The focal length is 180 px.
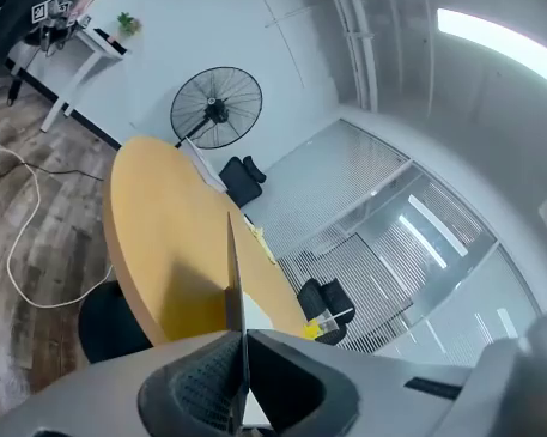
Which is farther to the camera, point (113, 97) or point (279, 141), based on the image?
point (279, 141)

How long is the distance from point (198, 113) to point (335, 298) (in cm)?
175.7

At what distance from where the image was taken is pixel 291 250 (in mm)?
1619

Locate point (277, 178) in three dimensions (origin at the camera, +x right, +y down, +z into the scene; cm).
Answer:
(4.7, -46.3, 212.0)

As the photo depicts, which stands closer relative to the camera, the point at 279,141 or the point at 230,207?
the point at 230,207

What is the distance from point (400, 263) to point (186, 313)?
1589 millimetres

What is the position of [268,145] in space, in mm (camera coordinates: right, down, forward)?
(-42, -889, 2151)

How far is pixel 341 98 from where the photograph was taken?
7.514ft

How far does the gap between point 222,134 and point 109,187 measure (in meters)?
1.447

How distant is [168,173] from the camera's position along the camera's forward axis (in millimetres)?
387

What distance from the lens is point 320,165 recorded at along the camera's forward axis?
199.1cm

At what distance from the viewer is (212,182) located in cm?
71.2

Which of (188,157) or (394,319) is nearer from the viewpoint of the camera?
(188,157)

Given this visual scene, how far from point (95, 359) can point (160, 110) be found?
197.1 centimetres

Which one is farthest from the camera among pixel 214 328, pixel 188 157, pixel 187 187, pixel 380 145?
pixel 380 145

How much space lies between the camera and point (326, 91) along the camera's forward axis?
2.127 meters

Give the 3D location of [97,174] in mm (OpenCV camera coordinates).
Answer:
(-1315, -390, 983)

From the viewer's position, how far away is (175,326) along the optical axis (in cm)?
14.1

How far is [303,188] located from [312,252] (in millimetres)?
695

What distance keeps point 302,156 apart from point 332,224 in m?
0.983

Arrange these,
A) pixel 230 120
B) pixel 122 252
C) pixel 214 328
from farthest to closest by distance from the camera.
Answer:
pixel 230 120
pixel 214 328
pixel 122 252

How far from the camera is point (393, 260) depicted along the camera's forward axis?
1.315 metres

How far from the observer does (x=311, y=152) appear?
7.031ft
